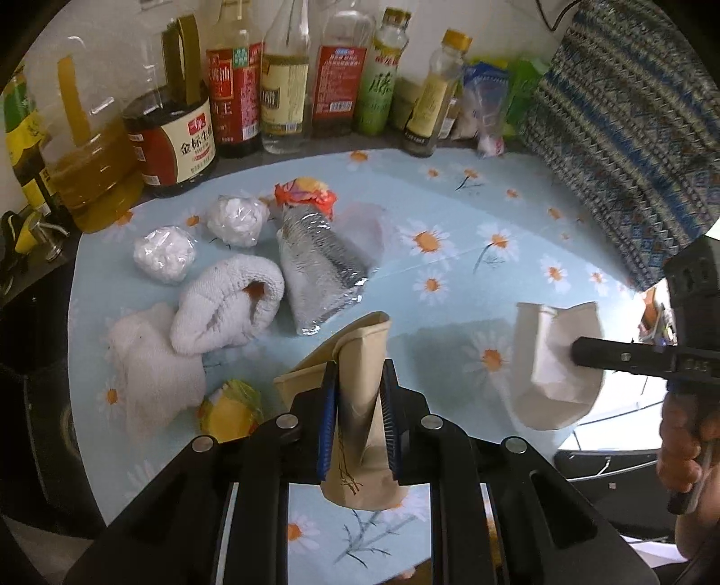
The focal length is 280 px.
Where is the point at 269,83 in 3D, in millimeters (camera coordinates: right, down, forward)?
(-98, -232, 218)

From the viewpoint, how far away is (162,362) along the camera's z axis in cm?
13.8

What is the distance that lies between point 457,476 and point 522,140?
2.447 ft

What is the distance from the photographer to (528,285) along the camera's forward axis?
286mm

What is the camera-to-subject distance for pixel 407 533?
15.1 centimetres

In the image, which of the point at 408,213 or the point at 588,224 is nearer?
the point at 408,213

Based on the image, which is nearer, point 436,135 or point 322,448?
point 322,448

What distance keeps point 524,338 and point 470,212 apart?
225 millimetres

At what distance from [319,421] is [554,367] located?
144mm

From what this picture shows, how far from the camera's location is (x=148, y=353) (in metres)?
0.14

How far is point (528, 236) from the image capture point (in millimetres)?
330

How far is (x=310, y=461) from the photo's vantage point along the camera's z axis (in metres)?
0.07

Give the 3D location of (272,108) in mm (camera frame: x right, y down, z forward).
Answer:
(-99, -215, 245)

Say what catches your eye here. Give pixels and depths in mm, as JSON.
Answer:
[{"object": "bench", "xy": [518, 216], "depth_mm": 347}]

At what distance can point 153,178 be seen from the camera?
0.721 ft

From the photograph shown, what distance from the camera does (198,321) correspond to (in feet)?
0.48

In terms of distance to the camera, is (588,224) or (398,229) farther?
(588,224)

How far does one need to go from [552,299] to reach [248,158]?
0.42 metres
